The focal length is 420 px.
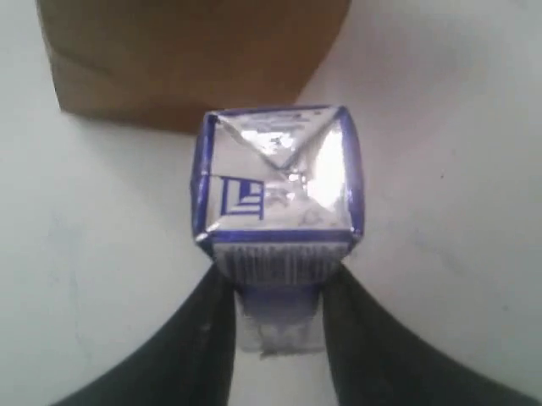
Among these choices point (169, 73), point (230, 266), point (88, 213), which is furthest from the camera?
point (88, 213)

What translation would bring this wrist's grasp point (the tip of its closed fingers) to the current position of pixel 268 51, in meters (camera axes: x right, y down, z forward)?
(-0.008, -0.119, 0.124)

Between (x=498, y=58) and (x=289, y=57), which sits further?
(x=498, y=58)

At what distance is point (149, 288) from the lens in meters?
0.295

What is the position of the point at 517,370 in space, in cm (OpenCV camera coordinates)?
(18.3, 13.3, 32.9)

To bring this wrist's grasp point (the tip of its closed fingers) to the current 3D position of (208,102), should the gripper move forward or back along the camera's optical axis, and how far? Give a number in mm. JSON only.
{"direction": "forward", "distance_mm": 153}

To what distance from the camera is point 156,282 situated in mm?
297

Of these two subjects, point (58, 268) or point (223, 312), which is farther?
point (58, 268)

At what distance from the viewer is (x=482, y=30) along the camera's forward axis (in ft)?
1.292

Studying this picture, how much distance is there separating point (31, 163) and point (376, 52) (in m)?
0.293

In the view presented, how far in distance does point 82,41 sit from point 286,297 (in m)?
0.188

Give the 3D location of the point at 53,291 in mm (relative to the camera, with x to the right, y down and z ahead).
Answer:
(-153, 64, 286)

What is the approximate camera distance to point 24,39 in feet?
1.042

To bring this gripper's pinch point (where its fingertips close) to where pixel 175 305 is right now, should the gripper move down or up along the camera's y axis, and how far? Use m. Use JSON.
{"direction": "down", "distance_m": 0.044}

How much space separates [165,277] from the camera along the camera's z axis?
0.299 meters

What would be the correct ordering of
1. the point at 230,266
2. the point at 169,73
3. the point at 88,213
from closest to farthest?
the point at 230,266 → the point at 169,73 → the point at 88,213

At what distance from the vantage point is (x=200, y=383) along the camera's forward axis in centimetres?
7.1

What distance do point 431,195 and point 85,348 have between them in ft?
0.934

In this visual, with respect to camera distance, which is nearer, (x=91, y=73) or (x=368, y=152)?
(x=91, y=73)

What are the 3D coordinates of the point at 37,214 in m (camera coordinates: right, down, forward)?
(-0.170, 0.012, 0.294)

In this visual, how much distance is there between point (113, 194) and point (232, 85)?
122 millimetres

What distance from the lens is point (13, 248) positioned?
0.941 feet

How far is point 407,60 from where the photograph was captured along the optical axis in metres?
0.376

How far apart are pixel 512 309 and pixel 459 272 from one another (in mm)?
50

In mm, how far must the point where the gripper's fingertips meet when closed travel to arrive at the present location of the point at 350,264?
215

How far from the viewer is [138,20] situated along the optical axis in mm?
204

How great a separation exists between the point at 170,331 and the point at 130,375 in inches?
0.60
